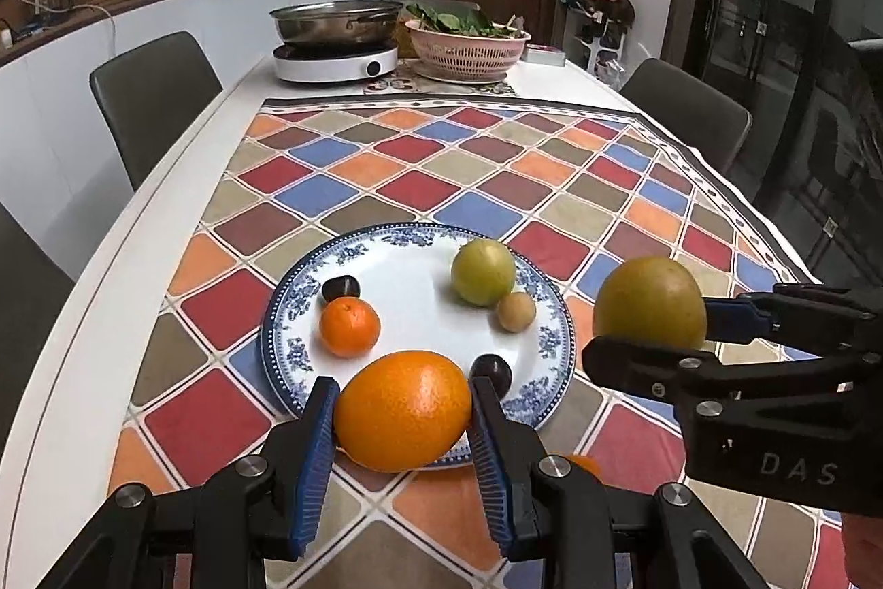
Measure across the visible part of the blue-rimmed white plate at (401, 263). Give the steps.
Actual size: about 22.3 cm
Edges: (266, 313), (573, 330)
Size in pixels = sqrt((573 - 266)^2 + (330 - 313)^2) = 307 px
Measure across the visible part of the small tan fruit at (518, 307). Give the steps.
Actual size: about 2.9 cm
Edges: (501, 325), (530, 297)
Size in pixels = sqrt((530 - 501)^2 + (325 - 297)^2) = 40 px
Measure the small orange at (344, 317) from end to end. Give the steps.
Actual size: about 4.0 cm
Edges: (335, 298), (362, 353)
Size in pixels = sqrt((362 - 335)^2 + (353 - 298)^2) = 61 px
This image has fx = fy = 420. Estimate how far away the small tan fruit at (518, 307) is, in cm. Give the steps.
Depth = focal length * actual size / size in pixels = 420 * 2.9 / 40 = 30.4 cm
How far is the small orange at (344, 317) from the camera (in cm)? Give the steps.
Depth = focal length * actual size / size in pixels = 420 * 4.0 / 61 = 27.5 cm
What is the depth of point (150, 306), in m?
0.31
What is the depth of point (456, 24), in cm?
77.4
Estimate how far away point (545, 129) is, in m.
0.60
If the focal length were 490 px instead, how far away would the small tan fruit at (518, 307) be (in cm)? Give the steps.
Depth = focal length * actual size / size in pixels = 490 * 2.9 / 40 = 35.5 cm
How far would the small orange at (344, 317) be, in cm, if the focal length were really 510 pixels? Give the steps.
Depth = focal length * actual size / size in pixels = 510 * 4.0 / 61 = 33.4 cm
